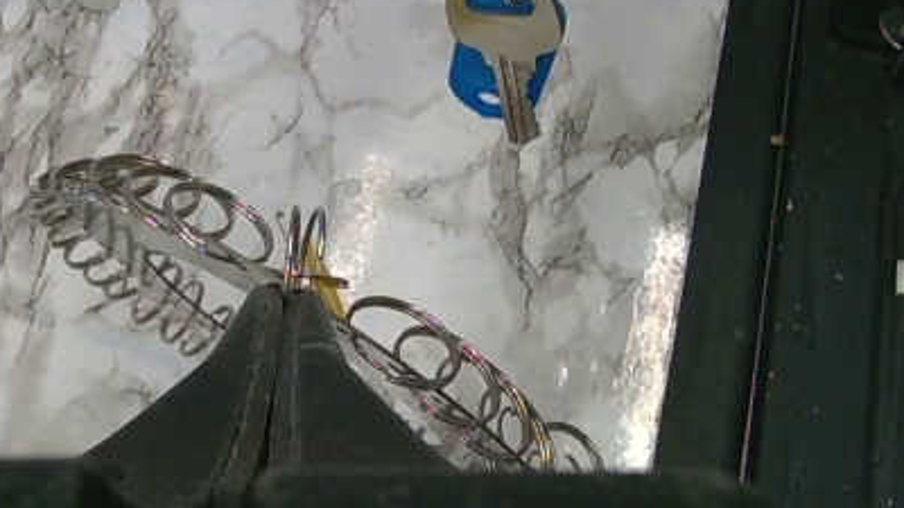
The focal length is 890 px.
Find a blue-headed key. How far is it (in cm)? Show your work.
Location: (507, 34)
Endpoints: (453, 62), (552, 62)
Apparent size = 552 - 453 = 99 px
Physical size ≈ 2.2 cm
Distance from the camera = focal length * physical size / apparent size = 890 * 2.2 / 99 = 19.8 cm
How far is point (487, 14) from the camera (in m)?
0.185
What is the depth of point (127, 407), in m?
0.372
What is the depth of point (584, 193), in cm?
40.4
